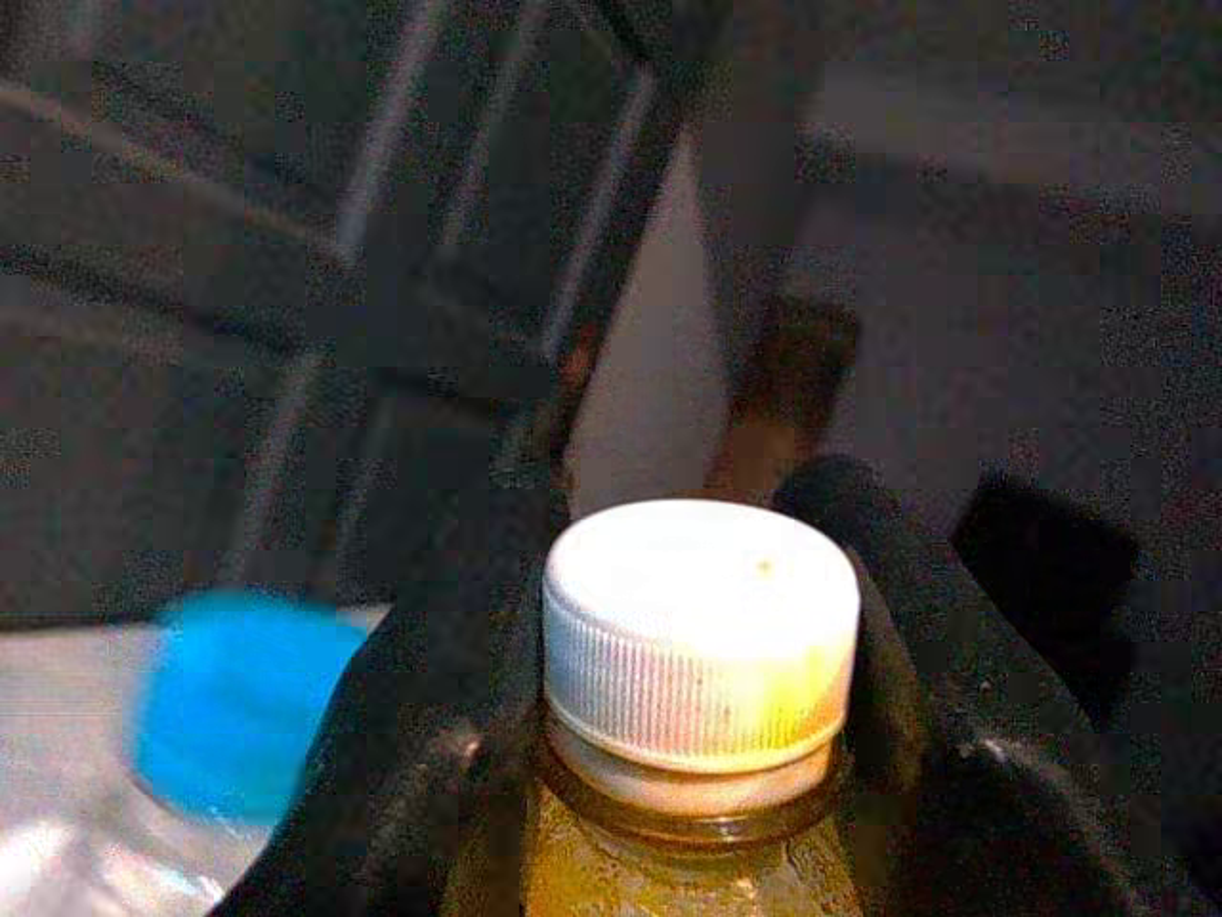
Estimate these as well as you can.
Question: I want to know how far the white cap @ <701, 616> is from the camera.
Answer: 60 millimetres.

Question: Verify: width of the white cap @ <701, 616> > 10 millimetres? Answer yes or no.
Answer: Yes.

